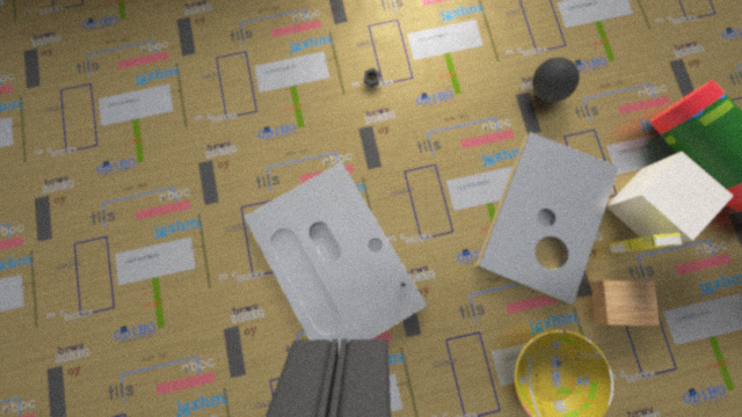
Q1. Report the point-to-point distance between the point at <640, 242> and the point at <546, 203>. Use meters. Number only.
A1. 0.082

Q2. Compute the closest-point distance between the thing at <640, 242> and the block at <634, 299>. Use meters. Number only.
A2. 0.027

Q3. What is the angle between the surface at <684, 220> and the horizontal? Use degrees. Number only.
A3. 0

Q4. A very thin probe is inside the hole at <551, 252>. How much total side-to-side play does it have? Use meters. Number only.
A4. 0.031

